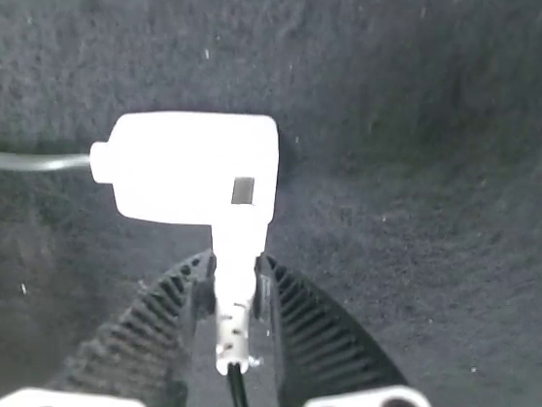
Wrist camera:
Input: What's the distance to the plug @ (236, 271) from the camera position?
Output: Approximately 0.121 meters.
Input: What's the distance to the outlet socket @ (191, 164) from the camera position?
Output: Approximately 0.127 meters.
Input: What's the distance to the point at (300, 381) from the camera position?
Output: Approximately 0.083 meters.
